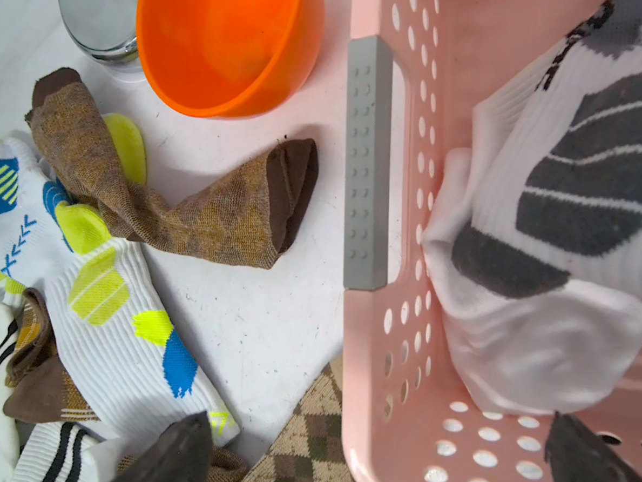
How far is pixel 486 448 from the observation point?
5.17 inches

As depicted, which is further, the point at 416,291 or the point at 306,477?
the point at 306,477

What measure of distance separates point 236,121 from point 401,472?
0.22 metres

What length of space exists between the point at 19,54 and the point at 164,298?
0.30m

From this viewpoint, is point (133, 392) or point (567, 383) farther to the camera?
point (133, 392)

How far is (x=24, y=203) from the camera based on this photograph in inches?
13.76

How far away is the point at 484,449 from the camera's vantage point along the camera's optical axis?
13.1 cm

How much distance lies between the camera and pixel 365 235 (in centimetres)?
12.0

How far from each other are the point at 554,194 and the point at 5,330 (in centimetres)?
44.6

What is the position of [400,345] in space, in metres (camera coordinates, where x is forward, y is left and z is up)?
(0.140, -0.032, -0.038)

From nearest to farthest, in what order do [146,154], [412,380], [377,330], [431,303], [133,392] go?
[377,330], [412,380], [431,303], [133,392], [146,154]

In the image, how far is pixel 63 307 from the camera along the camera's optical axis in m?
0.31

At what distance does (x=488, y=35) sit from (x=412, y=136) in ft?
0.25

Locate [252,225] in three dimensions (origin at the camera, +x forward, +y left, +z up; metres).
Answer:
(0.219, 0.037, 0.009)

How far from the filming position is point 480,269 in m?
0.13

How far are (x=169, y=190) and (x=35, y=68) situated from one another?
22.2cm

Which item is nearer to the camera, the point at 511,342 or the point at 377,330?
the point at 377,330

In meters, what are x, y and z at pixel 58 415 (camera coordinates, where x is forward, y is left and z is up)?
(0.311, 0.192, -0.121)

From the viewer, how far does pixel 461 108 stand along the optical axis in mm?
176

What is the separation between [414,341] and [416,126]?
0.281 ft

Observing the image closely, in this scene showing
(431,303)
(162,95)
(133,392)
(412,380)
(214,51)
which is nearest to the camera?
(412,380)

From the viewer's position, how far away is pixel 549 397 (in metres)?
0.14

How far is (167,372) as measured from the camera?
0.27m
